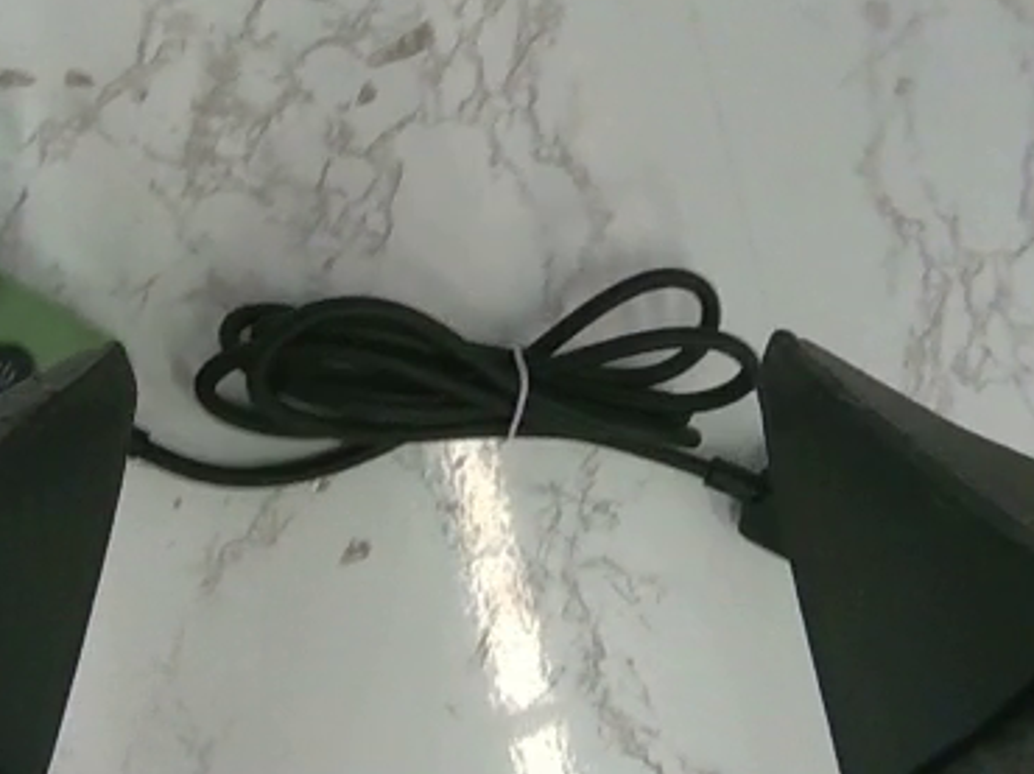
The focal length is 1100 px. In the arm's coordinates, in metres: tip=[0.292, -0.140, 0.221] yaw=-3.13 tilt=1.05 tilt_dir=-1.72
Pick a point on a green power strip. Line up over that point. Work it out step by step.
Green power strip: pixel (20, 333)
Going straight down, the gripper lands at: (285, 378)
Error right in the picture: about -0.074 m
Error up in the picture: about 0.013 m
Picture right, in the arm's axes = (cos(yaw), sin(yaw)) = (cos(-3.13), sin(-3.13)) = (-1.000, -0.012)
Picture up, in the arm's axes = (-sin(yaw), cos(yaw)) = (0.012, -1.000)
Move = error right * picture right + error up * picture up = -0.074 * (-1.000, -0.012) + 0.013 * (0.012, -1.000) = (0.074, -0.012) m
New position = tip + move = (0.292, -0.140) + (0.074, -0.012) = (0.366, -0.152) m
Distance to move = sqrt(0.074^2 + (-0.012)^2) = 0.075 m
Lined up before the move (within 0.02 m)? 0.075 >= 0.02, so no
